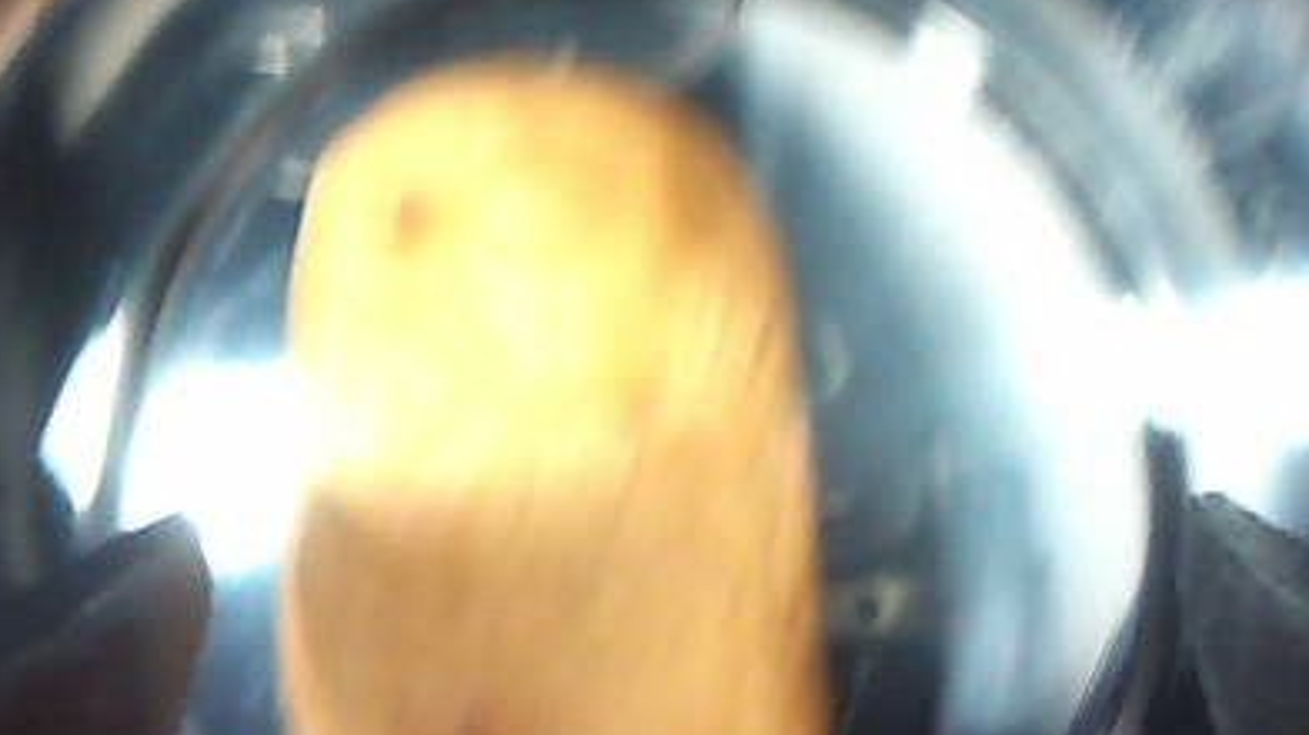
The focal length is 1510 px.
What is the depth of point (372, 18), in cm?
19.2
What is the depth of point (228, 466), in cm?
19.2
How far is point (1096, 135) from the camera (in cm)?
18.6
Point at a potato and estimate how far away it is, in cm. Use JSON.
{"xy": [559, 723], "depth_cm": 12.7}
